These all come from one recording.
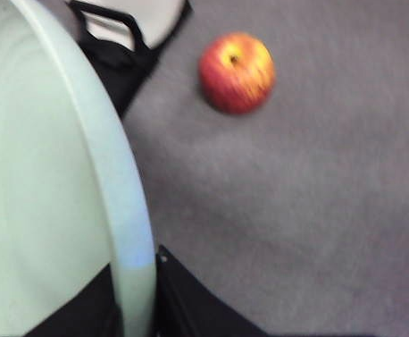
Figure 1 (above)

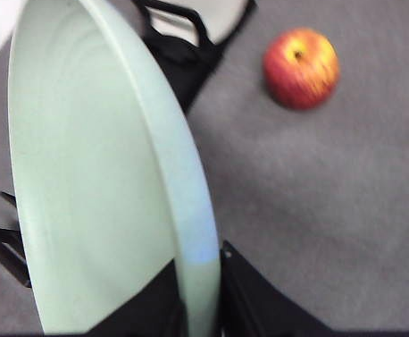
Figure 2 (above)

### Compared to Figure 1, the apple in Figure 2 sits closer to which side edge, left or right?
right

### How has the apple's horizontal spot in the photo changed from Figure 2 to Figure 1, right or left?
left

